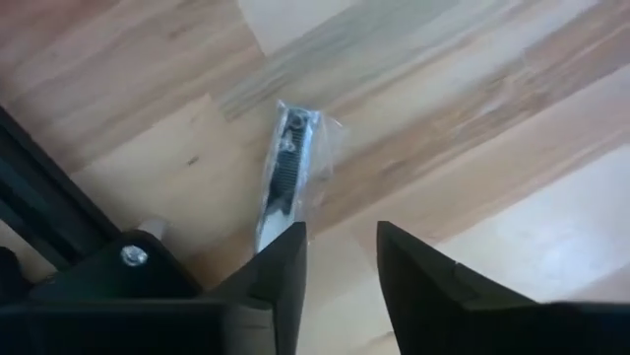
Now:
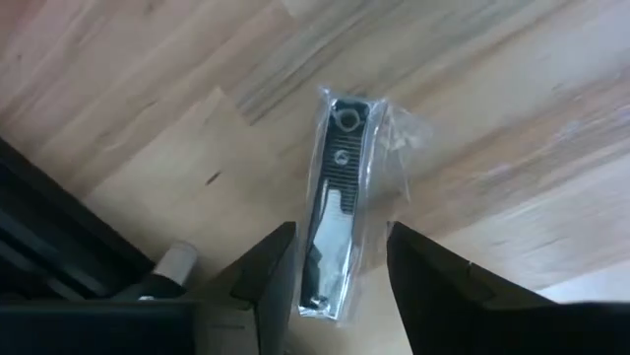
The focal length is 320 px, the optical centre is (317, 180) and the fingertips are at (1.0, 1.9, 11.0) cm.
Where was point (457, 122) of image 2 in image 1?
[369, 126]
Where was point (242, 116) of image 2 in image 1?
[223, 115]
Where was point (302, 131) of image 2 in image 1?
[264, 129]
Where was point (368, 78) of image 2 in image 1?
[312, 97]
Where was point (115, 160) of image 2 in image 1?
[113, 142]
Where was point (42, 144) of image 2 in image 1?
[50, 125]
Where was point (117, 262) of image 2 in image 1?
[96, 228]
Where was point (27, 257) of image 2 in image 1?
[23, 219]
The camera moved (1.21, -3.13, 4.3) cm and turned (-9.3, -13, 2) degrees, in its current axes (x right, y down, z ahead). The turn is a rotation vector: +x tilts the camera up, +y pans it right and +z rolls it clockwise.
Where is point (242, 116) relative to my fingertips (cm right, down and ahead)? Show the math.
Same point in image 1: (223, 115)
Lens distortion: small
With the camera's turn undone = (223, 115) rotated by (9.3, 13, -2) degrees = (293, 64)
Parallax in y = 64 - 116 = -52 px
Pixels from centre = 64 - 180 = -116 px
Depth = (focal length · move down - pixels from centre · move ahead) / parallax = (320 · (-3.13) - (-116) · 4.3) / (-52) = (-1001.6 - (-498.8)) / (-52) = -502.8 / (-52) = 9.7 cm
Right of the camera = (x - centre x) · depth / focal length = (242 - 317) · 9.7 / 320 = -2.3 cm
Down from the camera = (y - centre y) · depth / focal length = (116 - 180) · 9.7 / 320 = -1.9 cm
Offset = (right, down, depth) - fingertips = (-2.3, -1.9, 9.7) - (1.0, 1.9, 11.0) = (-3.3, -3.8, -1.3) cm
Between the fingers? no
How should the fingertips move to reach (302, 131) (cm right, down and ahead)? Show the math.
Same point in image 1: (264, 129)
Lens distortion: small
With the camera's turn undone = (264, 129) rotated by (9.3, 13, -2) degrees = (334, 75)
Parallax in y = 75 - 131 = -56 px
Pixels from centre = 75 - 180 = -105 px
Depth = (focal length · move down - pixels from centre · move ahead) / parallax = (320 · (-3.13) - (-105) · 4.3) / (-56) = (-1001.6 - (-451.5)) / (-56) = -550.1 / (-56) = 9.8 cm
Right of the camera = (x - centre x) · depth / focal length = (302 - 317) · 9.8 / 320 = -0.5 cm
Down from the camera = (y - centre y) · depth / focal length = (131 - 180) · 9.8 / 320 = -1.5 cm
Offset = (right, down, depth) - fingertips = (-0.5, -1.5, 9.8) - (1.0, 1.9, 11.0) = (-1.5, -3.4, -1.2) cm
Between the fingers? no
